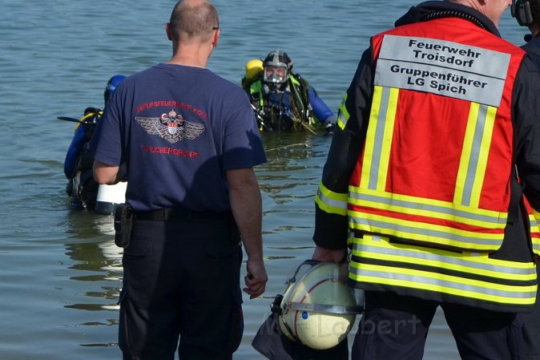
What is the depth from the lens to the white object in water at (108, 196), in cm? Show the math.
Edge pixels: (110, 184), (110, 214)
Physical size across the line of sight ~ 21.9 cm
Size in pixels = 214 - 184 = 30 px
Focal length ~ 2160 px
Depth = focal length * physical size / size in pixels = 2160 * 21.9 / 30 = 1576.8 cm
